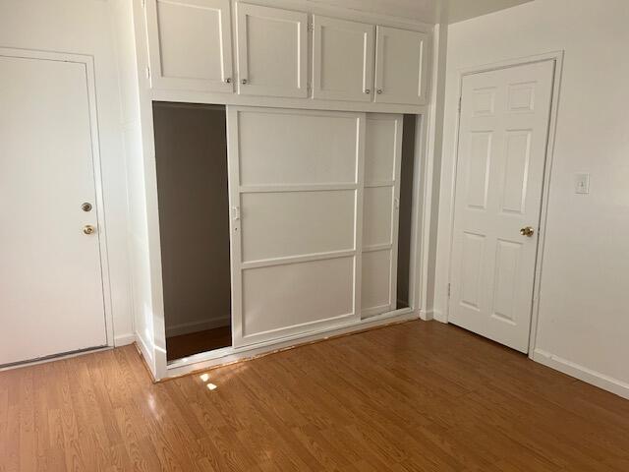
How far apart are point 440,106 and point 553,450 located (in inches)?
98.9

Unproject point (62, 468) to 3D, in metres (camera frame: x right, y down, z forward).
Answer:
(-1.15, 1.06, 2.09)

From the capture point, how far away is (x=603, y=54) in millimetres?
2621

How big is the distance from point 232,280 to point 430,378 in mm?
1435

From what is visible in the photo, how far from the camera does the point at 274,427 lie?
94.4 inches

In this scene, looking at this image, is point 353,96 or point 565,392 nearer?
point 565,392

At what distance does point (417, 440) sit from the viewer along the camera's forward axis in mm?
2295

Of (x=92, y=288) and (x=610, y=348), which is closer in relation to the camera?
(x=610, y=348)

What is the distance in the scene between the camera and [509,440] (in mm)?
2303

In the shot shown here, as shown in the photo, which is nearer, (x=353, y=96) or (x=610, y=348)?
(x=610, y=348)

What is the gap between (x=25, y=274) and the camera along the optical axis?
299 cm

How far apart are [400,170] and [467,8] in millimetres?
1238

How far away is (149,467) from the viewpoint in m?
2.09

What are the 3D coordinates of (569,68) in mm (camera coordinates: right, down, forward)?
(1561, -1026, 2793)

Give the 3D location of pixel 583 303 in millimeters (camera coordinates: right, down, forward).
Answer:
(1667, 418, 2830)

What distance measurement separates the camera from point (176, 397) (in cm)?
266

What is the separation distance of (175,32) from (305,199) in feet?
4.29

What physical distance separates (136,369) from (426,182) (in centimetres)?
258

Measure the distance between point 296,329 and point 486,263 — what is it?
1509mm

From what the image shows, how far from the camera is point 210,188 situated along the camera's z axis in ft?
13.1

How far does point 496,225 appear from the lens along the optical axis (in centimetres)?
331
